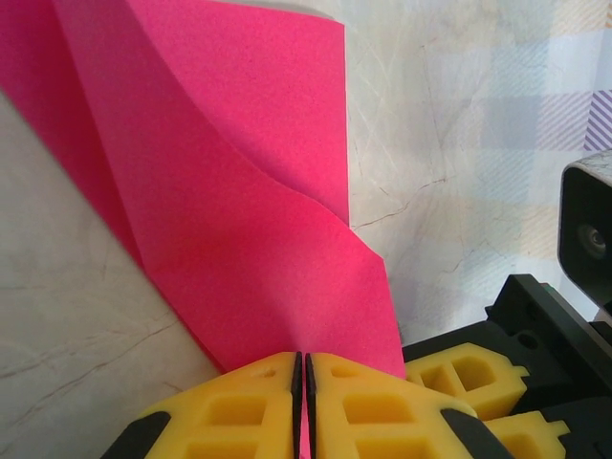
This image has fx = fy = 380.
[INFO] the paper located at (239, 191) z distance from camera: 3.1 inches
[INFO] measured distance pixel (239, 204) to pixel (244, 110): 0.8 inches
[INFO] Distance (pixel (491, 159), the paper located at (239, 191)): 7.4 inches
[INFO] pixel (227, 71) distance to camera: 3.0 inches
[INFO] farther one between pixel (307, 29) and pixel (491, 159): pixel (491, 159)
